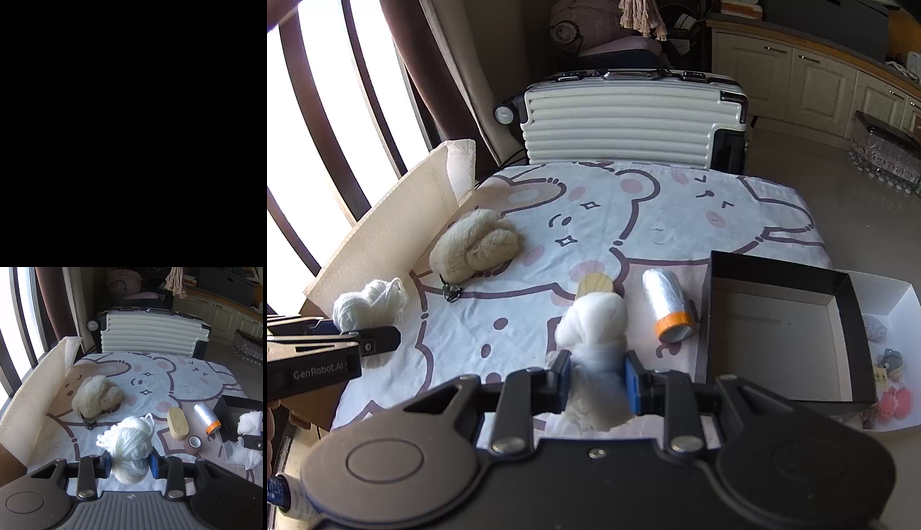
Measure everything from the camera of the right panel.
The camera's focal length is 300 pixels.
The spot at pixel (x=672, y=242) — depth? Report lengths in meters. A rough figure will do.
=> 0.46 m
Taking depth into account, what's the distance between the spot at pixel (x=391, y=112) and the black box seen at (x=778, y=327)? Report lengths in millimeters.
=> 864 mm
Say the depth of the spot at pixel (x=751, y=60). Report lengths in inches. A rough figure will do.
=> 37 in
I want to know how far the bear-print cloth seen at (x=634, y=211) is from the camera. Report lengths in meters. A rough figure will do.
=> 0.52 m
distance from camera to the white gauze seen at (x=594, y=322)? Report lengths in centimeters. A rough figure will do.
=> 13 cm
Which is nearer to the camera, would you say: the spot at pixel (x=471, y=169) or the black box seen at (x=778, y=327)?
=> the black box seen at (x=778, y=327)
